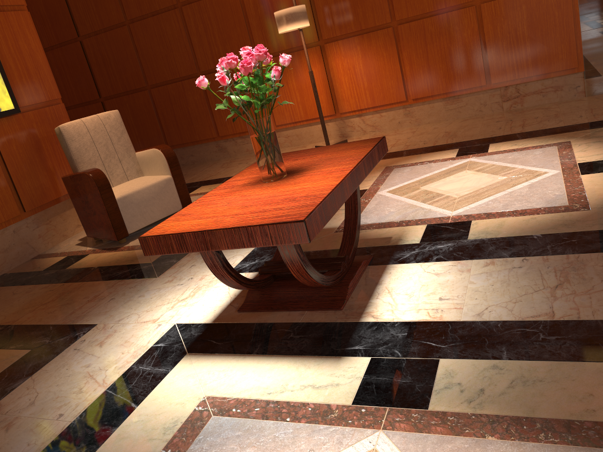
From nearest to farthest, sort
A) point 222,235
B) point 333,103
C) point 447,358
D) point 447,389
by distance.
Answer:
1. point 447,389
2. point 447,358
3. point 222,235
4. point 333,103

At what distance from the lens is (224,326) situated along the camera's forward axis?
7.60 ft

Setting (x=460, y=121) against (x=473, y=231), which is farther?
(x=460, y=121)

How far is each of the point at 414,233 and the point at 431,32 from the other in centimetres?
307

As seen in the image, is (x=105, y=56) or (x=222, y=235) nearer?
(x=222, y=235)

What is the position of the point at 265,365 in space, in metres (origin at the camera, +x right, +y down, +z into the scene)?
(-0.13, 0.60, 1.94)

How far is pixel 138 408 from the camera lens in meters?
1.88

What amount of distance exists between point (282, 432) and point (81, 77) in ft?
21.4

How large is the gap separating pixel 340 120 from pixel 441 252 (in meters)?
3.59

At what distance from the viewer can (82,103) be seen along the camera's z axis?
7.12 m

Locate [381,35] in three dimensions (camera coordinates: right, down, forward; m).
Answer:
(0.81, -1.73, 5.32)

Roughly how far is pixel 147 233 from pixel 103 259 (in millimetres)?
1907

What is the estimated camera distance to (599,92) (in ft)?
15.8

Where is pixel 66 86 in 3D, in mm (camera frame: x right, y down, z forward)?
(-3188, -1616, 7088)

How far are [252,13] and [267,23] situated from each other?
21 centimetres

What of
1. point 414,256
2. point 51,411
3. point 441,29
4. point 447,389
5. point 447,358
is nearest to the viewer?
point 447,389

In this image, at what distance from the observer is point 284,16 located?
187 inches

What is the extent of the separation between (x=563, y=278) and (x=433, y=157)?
2.26m

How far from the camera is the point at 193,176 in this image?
5.98 meters

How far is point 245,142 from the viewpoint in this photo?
21.1 feet

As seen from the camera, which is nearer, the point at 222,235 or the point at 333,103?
the point at 222,235

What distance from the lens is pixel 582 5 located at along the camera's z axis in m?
4.63

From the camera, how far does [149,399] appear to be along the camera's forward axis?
1.91 m
